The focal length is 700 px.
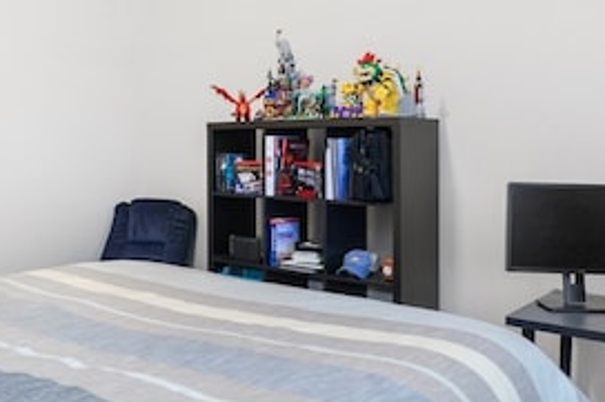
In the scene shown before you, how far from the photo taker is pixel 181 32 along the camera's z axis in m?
4.06

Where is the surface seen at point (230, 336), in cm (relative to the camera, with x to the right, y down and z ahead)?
(-19, 33, 177)

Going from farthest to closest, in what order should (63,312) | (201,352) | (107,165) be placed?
1. (107,165)
2. (63,312)
3. (201,352)

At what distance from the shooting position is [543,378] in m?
1.82

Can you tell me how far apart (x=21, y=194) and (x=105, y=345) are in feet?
7.33

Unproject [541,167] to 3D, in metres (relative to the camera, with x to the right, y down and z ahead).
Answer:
(0.93, -0.15, 3.06)

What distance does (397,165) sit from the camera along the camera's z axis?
9.85 feet

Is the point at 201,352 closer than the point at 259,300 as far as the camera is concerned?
Yes

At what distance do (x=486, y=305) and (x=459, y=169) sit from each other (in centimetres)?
58

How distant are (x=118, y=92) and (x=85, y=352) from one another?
2.81 meters

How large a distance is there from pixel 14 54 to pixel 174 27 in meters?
1.01

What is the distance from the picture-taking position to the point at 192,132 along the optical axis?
4.04 m

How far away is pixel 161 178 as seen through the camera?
4210mm

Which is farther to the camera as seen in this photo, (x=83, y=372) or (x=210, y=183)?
(x=210, y=183)

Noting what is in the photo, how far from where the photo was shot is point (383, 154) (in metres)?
3.07

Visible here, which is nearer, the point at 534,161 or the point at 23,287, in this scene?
the point at 23,287

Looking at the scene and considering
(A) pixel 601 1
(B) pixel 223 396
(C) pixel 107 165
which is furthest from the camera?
(C) pixel 107 165

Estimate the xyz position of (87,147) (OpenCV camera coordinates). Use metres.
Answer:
(-1.27, -0.31, 3.97)

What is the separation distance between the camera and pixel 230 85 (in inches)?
153

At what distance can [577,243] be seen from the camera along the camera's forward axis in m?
2.75

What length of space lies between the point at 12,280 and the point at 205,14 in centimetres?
219

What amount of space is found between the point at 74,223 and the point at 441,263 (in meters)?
2.01

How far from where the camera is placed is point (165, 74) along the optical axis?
4.15m
